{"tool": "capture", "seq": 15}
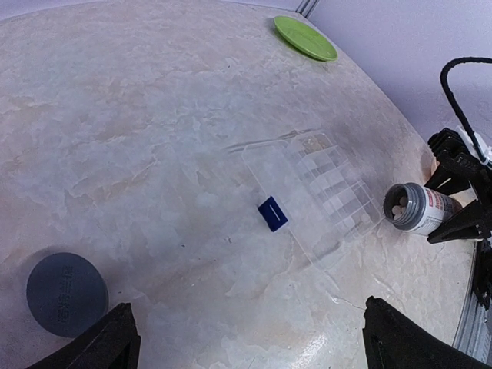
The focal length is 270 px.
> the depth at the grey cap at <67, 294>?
Along the camera's viewing axis, the grey cap at <67, 294> is 12.3 centimeters out.
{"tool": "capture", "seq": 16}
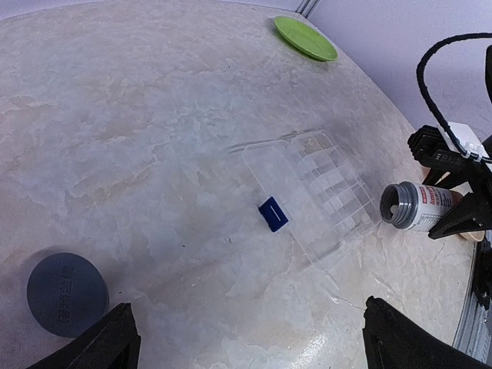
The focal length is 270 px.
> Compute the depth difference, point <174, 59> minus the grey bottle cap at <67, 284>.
Along the depth axis, point <174, 59> lies beyond the grey bottle cap at <67, 284> by 17.1 centimeters.
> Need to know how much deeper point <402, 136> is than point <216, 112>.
Point <402, 136> sits deeper in the scene than point <216, 112>, by 19.6 centimeters.
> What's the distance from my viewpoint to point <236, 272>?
Point <236, 272> is at a depth of 19.7 centimeters.
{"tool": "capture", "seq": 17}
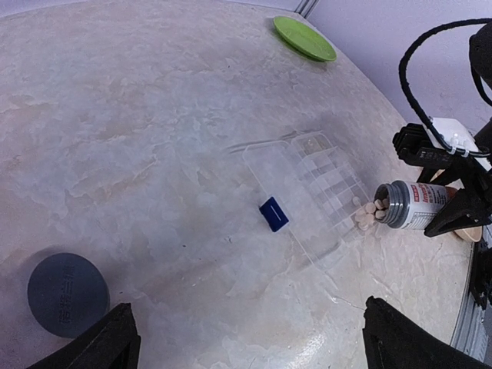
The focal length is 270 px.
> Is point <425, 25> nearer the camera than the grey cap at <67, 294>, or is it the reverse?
Of point <425, 25> and the grey cap at <67, 294>, nearest the camera position is the grey cap at <67, 294>.
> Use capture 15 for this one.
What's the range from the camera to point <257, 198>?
As far as I can tell, point <257, 198> is 24.1 centimeters from the camera.
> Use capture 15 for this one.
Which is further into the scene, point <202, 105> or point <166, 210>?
Between point <202, 105> and point <166, 210>, the one lying at greater depth is point <202, 105>.
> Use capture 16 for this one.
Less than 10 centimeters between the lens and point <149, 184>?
Nope
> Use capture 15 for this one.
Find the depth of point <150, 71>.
The distance from the camera to point <150, 71> is 27.0 centimeters.
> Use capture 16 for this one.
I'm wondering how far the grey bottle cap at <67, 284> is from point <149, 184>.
A straight line from point <149, 184> to the grey bottle cap at <67, 284> would be 10.1 centimeters long.
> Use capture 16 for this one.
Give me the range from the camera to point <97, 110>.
The camera is separated from point <97, 110> by 21.7 centimeters.
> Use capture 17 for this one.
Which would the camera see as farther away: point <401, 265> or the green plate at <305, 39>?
Between the green plate at <305, 39> and point <401, 265>, the one that lies farther from the camera is the green plate at <305, 39>.
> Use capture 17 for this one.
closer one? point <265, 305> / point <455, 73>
Looking at point <265, 305> and point <455, 73>, the camera sits closer to point <265, 305>.
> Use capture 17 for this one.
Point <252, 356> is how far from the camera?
Point <252, 356> sits 16.7 centimeters from the camera.
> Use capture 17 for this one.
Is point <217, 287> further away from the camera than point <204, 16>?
Nope
